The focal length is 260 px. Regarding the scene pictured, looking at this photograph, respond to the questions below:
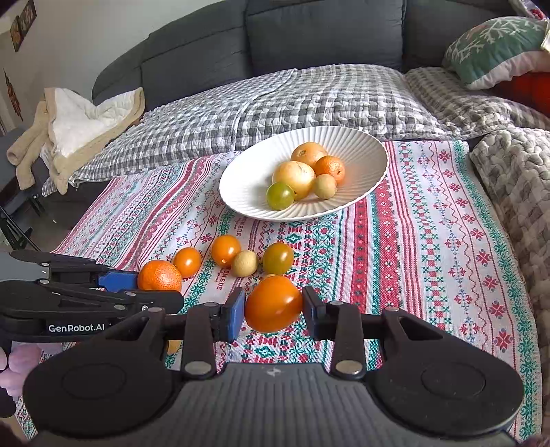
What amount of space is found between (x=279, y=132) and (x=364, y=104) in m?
0.156

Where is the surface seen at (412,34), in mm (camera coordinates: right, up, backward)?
(441, 628, -531)

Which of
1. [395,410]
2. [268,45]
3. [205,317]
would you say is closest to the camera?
[395,410]

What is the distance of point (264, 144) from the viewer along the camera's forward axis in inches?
14.76

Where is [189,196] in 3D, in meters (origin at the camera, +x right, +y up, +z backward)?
(-0.133, 0.059, -0.391)

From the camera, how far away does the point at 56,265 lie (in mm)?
140

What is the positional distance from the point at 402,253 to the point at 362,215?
6.5 cm

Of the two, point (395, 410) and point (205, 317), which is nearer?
point (395, 410)

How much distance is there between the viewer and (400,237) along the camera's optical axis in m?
0.221

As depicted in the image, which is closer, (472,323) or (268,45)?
(472,323)

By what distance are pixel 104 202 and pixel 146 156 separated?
0.494 feet

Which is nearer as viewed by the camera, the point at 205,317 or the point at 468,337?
the point at 205,317

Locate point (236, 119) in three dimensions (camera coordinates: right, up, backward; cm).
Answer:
(-6.9, 21.7, -44.9)

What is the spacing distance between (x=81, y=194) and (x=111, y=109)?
0.583 meters

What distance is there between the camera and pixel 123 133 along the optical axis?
2.909 ft

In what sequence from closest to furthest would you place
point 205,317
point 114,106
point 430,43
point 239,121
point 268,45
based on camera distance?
point 205,317 < point 239,121 < point 430,43 < point 268,45 < point 114,106

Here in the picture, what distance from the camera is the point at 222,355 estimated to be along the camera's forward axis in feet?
0.636

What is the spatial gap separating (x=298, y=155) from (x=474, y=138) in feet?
0.859

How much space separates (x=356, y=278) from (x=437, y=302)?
7.5 cm

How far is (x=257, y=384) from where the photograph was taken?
0.051 m

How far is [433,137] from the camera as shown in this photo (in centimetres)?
29.1

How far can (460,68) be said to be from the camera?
31.1 centimetres

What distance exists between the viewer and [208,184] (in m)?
0.387
